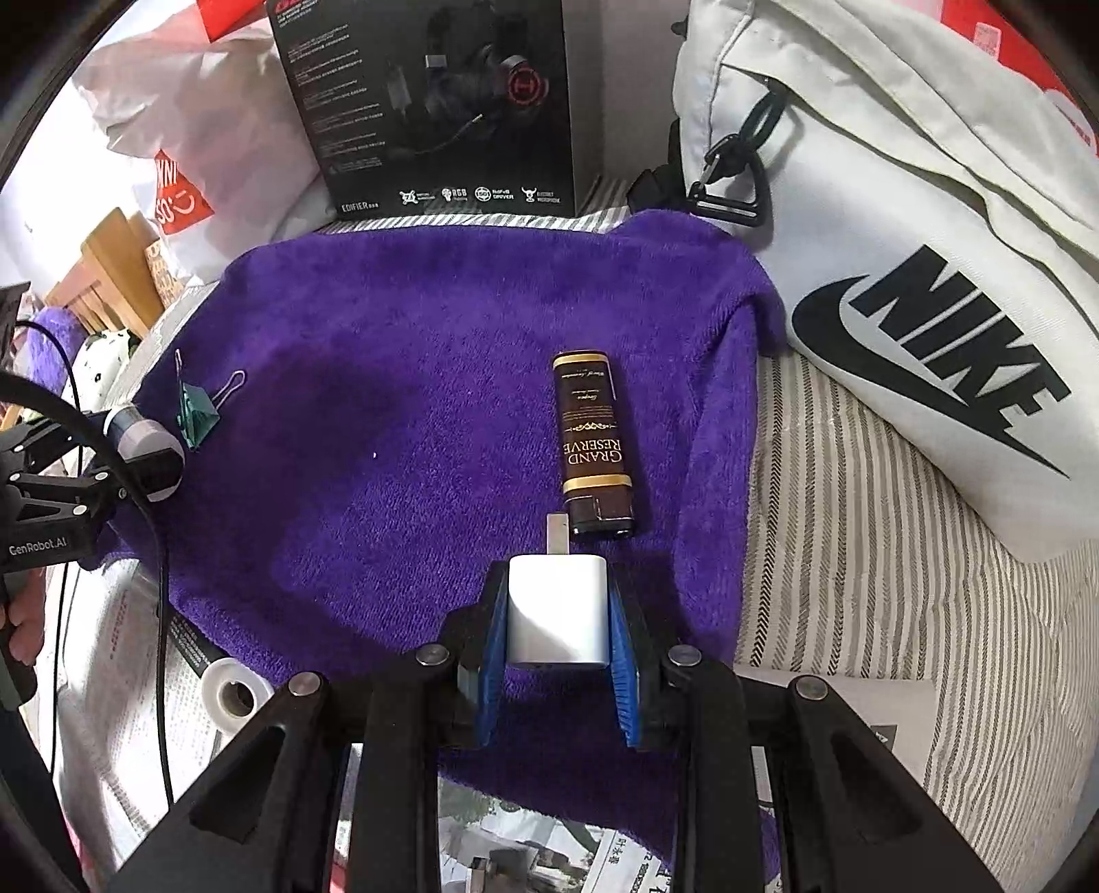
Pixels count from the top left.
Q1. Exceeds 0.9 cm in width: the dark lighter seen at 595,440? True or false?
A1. true

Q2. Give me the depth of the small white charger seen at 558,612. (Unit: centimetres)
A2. 10.3

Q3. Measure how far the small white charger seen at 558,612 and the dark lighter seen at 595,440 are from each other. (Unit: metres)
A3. 0.065

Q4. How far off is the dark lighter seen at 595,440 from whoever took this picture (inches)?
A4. 5.8

